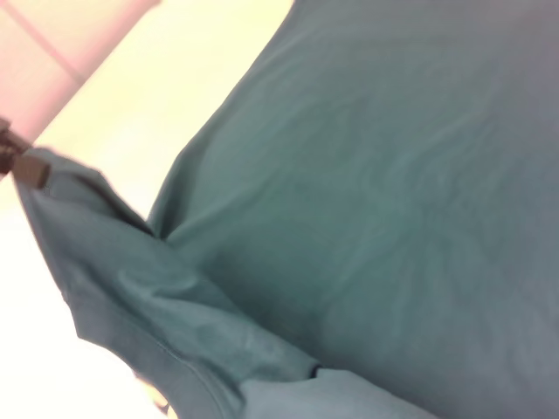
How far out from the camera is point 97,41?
813 mm

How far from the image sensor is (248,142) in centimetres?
54.8

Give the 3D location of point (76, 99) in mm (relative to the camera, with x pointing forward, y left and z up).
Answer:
(802, 314, 167)

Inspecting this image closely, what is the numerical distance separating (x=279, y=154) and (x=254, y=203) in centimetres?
5.9

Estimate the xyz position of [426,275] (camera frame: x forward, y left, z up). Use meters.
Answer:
(0.380, -0.101, -0.046)

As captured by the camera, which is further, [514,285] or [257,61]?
[257,61]

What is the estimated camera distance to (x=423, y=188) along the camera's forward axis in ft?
1.379

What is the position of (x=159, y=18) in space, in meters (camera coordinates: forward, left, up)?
(0.815, 0.192, 0.294)

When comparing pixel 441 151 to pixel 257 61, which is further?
pixel 257 61

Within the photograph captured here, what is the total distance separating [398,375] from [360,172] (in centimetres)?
18.1

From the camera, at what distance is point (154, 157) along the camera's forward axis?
0.632 meters

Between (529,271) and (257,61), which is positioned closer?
(529,271)

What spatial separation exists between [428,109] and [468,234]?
13.6 cm

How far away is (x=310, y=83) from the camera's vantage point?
55.8 centimetres

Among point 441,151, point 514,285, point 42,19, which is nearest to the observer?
point 514,285

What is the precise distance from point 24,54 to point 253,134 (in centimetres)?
40.7

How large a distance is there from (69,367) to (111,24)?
536mm

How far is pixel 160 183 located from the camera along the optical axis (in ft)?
1.968

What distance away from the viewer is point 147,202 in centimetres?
59.3

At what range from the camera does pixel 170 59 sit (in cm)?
73.5

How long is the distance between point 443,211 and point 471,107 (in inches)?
4.03

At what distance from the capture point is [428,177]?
425 millimetres

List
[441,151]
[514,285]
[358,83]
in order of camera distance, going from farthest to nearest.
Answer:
1. [358,83]
2. [441,151]
3. [514,285]
